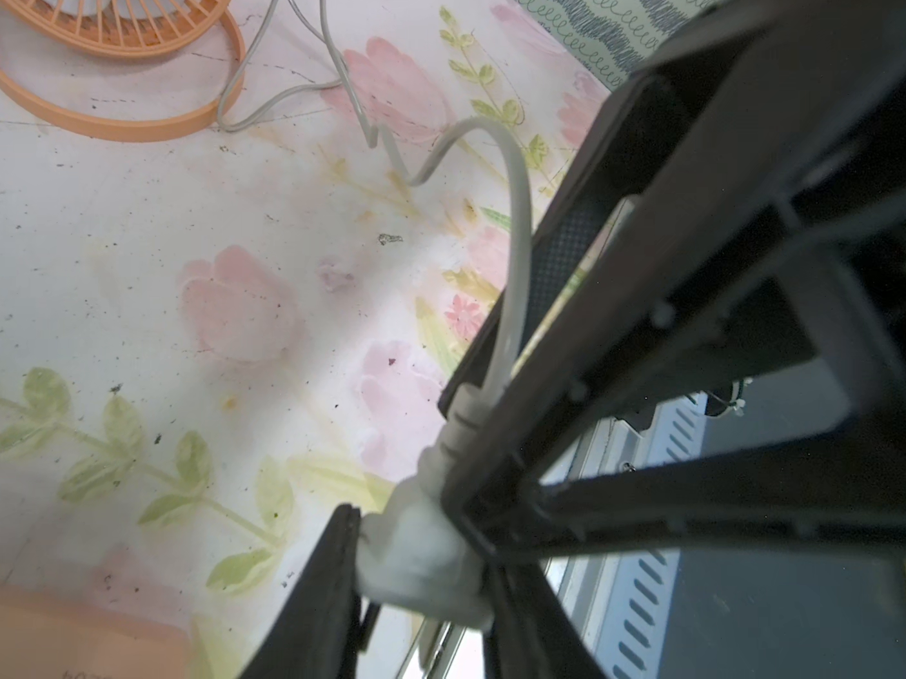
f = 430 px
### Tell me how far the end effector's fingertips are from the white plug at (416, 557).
22 millimetres

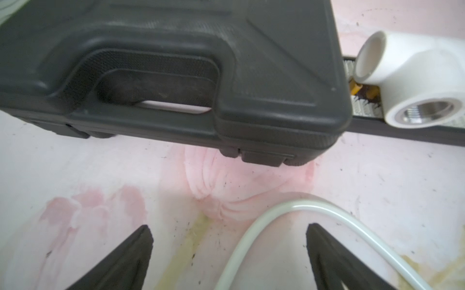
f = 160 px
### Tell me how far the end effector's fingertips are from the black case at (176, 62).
104 millimetres

